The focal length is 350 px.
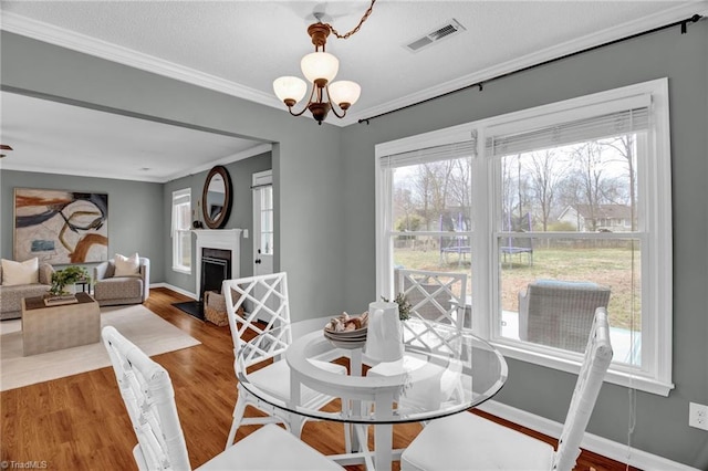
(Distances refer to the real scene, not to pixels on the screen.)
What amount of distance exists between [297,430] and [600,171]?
2.32 m

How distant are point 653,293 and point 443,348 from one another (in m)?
1.22

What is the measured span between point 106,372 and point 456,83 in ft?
13.5

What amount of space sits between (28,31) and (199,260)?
15.4ft

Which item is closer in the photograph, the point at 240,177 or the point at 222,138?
the point at 222,138

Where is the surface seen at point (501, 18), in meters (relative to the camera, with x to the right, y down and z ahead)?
(0.83, -1.23, 1.98)

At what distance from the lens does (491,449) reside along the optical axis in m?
1.36

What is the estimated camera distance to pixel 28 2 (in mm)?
1833

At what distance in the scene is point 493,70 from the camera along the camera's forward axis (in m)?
2.55

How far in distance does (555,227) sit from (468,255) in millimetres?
654

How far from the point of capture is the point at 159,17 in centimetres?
195

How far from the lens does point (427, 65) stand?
8.29 ft

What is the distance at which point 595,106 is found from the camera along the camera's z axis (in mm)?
2143

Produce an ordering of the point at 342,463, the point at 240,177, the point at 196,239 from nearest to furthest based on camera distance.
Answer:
the point at 342,463
the point at 240,177
the point at 196,239

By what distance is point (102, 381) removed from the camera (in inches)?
124

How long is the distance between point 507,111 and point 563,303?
139 centimetres

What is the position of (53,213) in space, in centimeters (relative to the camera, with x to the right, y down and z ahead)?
(-566, -41, 661)

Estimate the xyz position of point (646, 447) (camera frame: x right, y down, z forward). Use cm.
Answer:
(165, 120, 198)

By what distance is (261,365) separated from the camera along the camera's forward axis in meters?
3.39

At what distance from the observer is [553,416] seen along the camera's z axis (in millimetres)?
2322

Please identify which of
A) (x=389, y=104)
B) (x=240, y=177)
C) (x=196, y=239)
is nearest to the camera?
(x=389, y=104)

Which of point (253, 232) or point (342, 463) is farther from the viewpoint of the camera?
point (253, 232)

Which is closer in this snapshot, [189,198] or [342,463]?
[342,463]
